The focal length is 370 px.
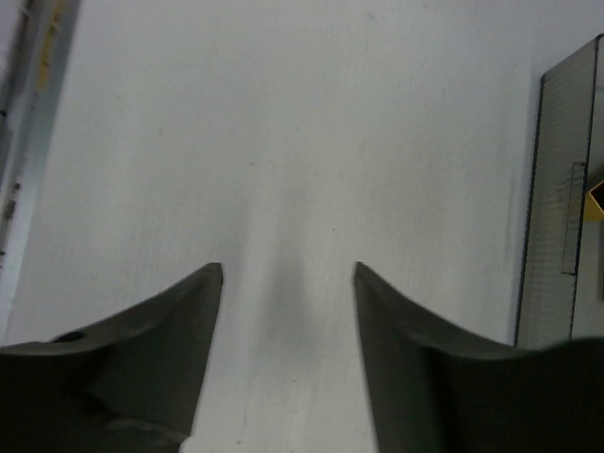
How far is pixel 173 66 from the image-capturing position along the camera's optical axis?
25.1 cm

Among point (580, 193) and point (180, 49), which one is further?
point (180, 49)

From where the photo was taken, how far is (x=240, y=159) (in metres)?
0.251

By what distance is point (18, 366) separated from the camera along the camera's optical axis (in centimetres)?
4.4

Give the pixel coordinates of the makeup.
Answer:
[596,198]

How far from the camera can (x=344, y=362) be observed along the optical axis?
0.811 ft

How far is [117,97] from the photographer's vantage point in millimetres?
246

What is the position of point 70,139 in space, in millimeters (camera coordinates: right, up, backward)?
(-153, 61, -241)

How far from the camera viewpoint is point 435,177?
0.262 meters

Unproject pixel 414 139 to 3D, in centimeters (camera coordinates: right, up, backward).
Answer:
(8.0, 6.6, -26.3)

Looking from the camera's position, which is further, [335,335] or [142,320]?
[335,335]

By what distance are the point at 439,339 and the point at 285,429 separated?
200 millimetres

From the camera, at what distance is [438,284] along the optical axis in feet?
0.843

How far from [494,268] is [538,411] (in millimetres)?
249

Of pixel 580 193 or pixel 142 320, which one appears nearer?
pixel 142 320

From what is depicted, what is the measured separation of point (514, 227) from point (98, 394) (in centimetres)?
27.9

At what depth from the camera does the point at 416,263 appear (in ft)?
0.842

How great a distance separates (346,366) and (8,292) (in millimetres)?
222
